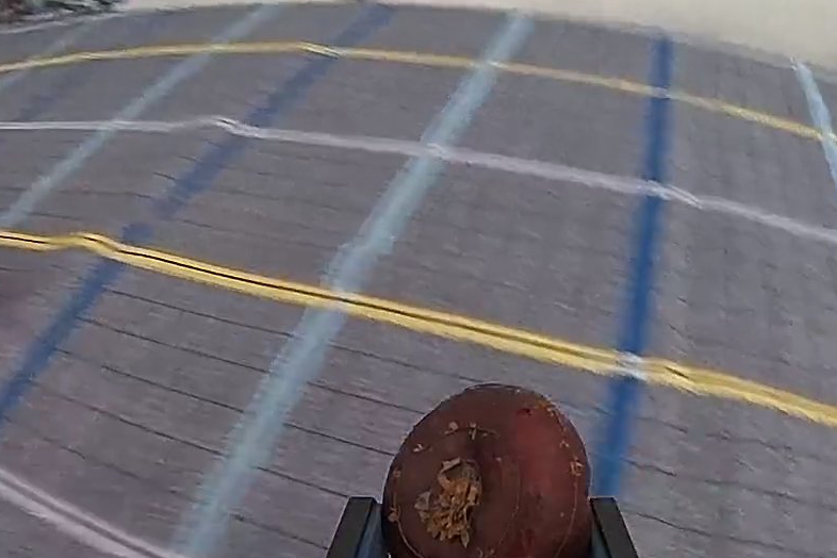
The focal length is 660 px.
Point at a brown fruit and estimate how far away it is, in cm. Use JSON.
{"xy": [486, 493], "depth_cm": 10.6}
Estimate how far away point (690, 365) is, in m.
0.21
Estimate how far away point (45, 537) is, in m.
0.16
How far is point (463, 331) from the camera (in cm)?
22.2
